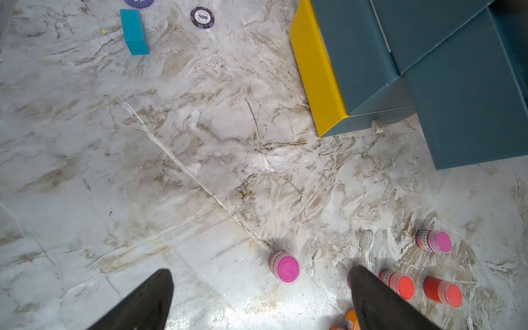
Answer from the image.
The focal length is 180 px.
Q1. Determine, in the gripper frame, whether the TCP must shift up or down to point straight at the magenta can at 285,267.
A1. Go down.

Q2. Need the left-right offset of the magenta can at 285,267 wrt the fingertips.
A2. Best guess: 3.1 centimeters right.

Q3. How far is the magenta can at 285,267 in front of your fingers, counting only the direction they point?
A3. 9.6 centimeters ahead.

